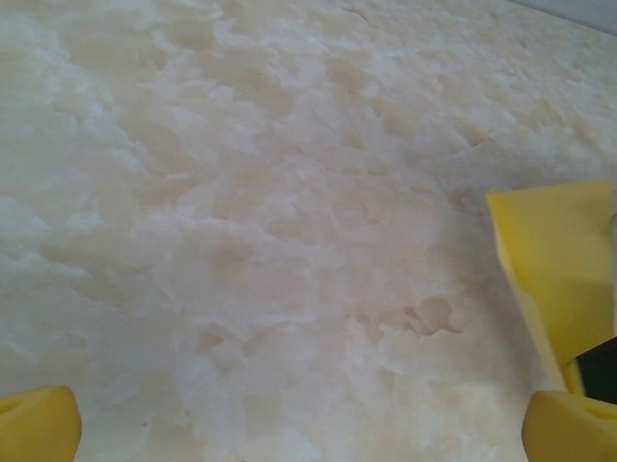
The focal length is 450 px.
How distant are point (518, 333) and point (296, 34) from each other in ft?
1.00

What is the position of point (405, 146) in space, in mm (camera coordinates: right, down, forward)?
(80, -70, 375)

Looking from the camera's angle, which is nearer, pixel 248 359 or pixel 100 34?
pixel 248 359

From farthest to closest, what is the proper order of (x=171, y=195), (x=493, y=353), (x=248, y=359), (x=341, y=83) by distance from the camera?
(x=341, y=83) > (x=493, y=353) > (x=171, y=195) > (x=248, y=359)

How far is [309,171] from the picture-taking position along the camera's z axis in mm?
325

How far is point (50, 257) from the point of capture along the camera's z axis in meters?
0.23

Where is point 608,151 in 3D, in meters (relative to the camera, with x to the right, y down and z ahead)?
(0.325, -0.086, 0.490)

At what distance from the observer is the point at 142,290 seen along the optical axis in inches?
9.47

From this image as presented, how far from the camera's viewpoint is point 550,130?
0.47 meters

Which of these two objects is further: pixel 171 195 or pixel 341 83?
pixel 341 83

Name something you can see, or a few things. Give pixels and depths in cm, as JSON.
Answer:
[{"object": "plane", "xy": [555, 270], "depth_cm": 26.8}]

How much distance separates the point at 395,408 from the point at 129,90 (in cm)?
26.9

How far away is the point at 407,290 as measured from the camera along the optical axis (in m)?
0.30

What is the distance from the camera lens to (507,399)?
29.0 centimetres

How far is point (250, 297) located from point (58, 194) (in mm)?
124

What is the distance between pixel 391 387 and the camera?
0.869 feet

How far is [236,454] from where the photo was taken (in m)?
0.22

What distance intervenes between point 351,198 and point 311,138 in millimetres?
57
